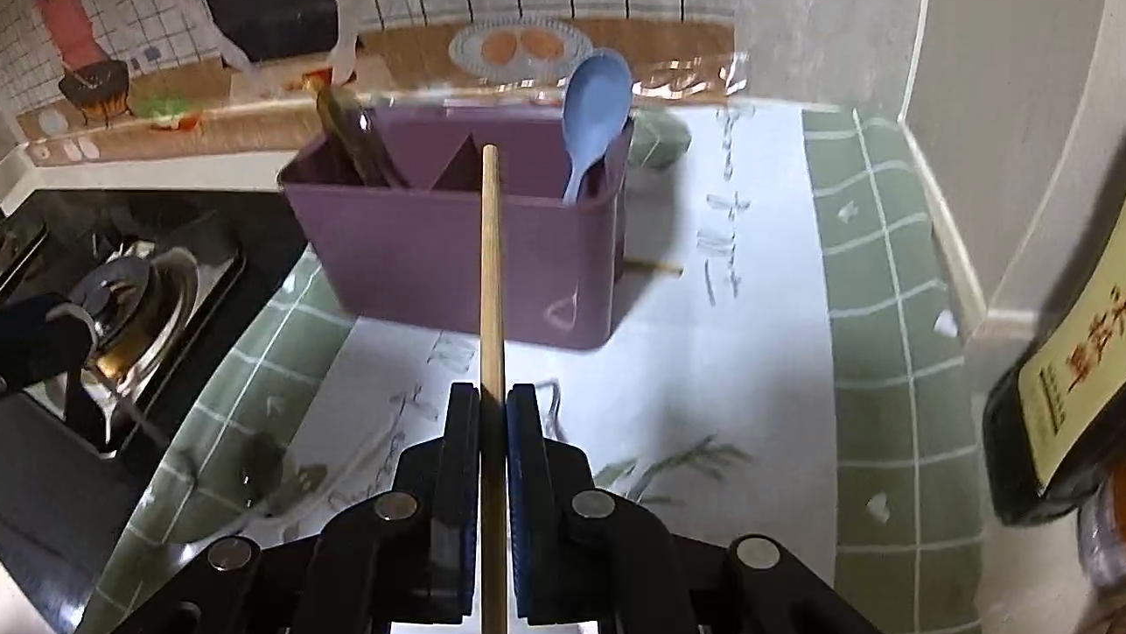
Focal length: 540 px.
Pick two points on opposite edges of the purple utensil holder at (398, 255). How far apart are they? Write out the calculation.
Real span ≈ 13.4 cm
Opposite edges: (435, 328), (465, 107)
Span in the image = √((465 − 435)² + (328 − 107)²) = 223 px
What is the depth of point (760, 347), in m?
0.279
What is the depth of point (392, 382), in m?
0.309
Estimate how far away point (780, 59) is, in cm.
33.5
